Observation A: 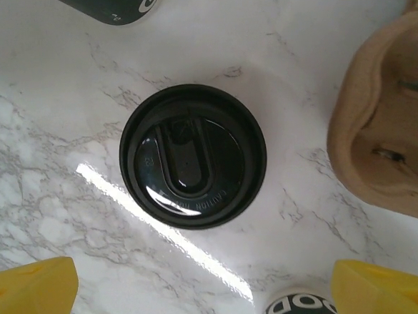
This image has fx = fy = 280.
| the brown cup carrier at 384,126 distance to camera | 18.9 cm |
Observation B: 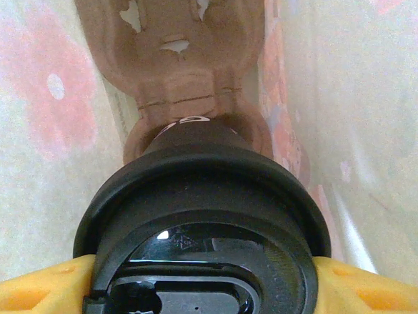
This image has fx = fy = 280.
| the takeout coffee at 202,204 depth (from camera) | 7.1 cm |
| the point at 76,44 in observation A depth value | 21.4 cm |
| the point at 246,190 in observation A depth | 16.1 cm |
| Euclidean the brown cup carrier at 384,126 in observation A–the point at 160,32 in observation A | 16.9 cm |
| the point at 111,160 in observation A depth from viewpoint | 22.3 cm |
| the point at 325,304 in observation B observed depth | 7.7 cm |
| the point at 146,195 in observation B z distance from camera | 7.9 cm |
